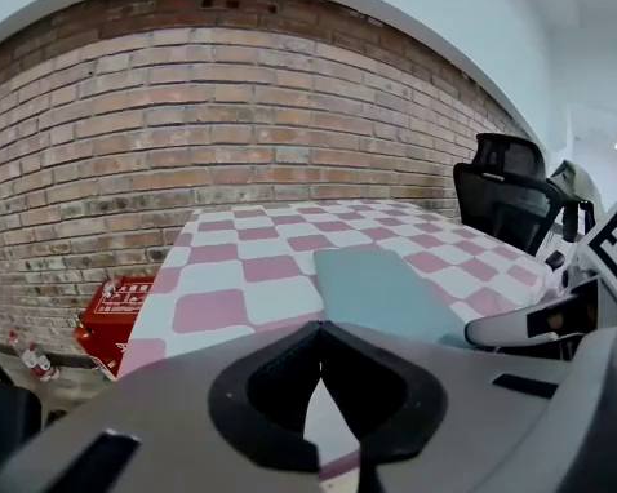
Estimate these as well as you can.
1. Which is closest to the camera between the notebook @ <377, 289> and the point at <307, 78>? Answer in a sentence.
When the notebook @ <377, 289> and the point at <307, 78> are compared by distance to the camera, the closer is the notebook @ <377, 289>.
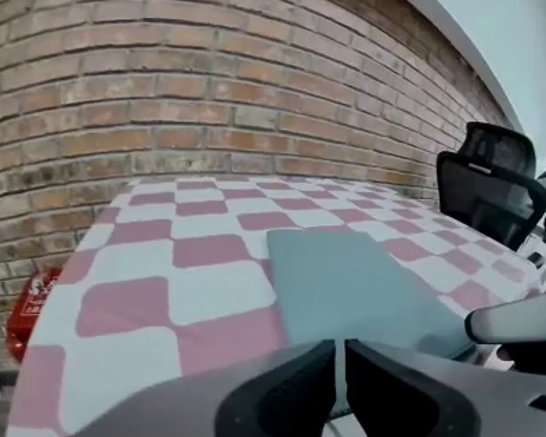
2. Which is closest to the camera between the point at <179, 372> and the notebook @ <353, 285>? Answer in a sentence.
When the point at <179, 372> and the notebook @ <353, 285> are compared by distance to the camera, the closer is the point at <179, 372>.
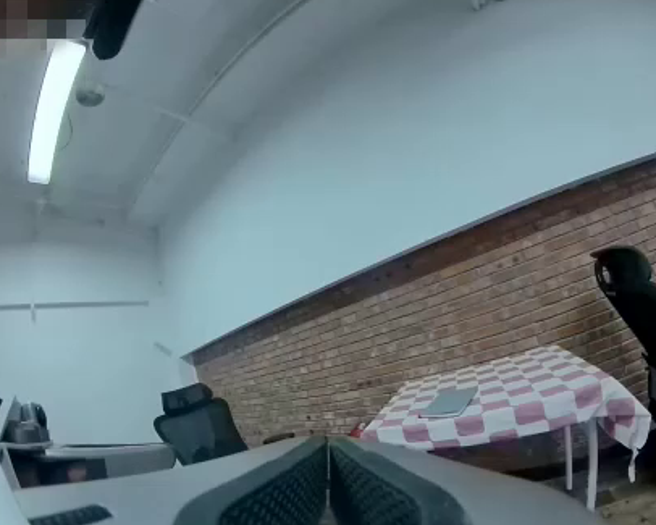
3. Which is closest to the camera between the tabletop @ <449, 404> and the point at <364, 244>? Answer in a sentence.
When the tabletop @ <449, 404> and the point at <364, 244> are compared by distance to the camera, the closer is the tabletop @ <449, 404>.
